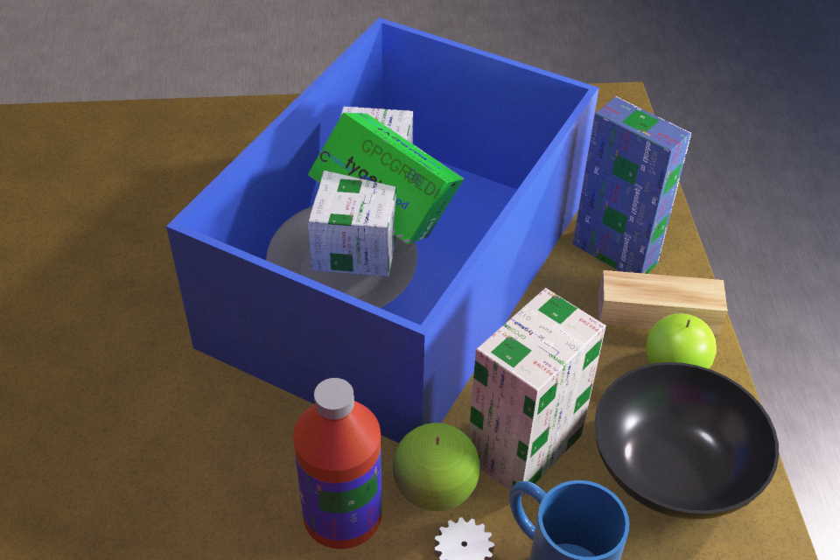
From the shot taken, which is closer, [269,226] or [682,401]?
[682,401]

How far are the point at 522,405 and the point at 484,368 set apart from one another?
43mm

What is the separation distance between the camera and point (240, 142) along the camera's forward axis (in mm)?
1283

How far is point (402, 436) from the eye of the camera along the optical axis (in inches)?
38.47

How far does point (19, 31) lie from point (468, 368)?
1918 millimetres

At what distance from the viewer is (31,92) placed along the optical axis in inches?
92.78

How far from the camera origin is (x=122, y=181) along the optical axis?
123.1 centimetres

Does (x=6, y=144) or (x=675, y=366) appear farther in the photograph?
(x=6, y=144)

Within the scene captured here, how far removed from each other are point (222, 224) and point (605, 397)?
394mm

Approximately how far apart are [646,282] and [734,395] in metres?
0.158

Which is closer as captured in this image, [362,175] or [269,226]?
[362,175]

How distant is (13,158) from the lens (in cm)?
125.6

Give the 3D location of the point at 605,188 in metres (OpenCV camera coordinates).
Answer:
(0.191, -0.094, 1.087)

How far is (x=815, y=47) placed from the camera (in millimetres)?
2522

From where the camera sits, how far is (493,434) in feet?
3.014

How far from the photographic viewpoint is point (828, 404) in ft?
5.904

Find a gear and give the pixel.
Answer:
[464,542]

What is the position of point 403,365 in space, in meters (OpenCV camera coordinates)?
(-0.014, 0.073, 0.900)
